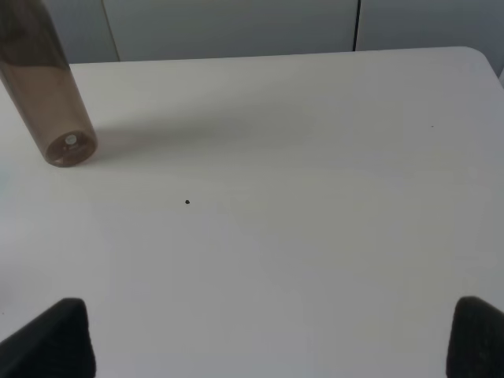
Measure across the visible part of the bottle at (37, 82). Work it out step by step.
True size ≈ 6.1 cm
Edges: (9, 93), (70, 70)
Apparent size = √((70 - 9)² + (93 - 70)²) = 65 px
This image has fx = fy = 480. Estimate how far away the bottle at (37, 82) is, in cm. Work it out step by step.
Distance from the camera = focal length · true size / apparent size = 480 · 6.1 / 65 = 45.0 cm
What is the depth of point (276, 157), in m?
0.53
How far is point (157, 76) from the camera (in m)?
0.66
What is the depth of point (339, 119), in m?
0.57
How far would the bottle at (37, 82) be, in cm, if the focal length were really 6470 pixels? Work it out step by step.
Distance from the camera = focal length · true size / apparent size = 6470 · 6.1 / 65 = 607.2 cm
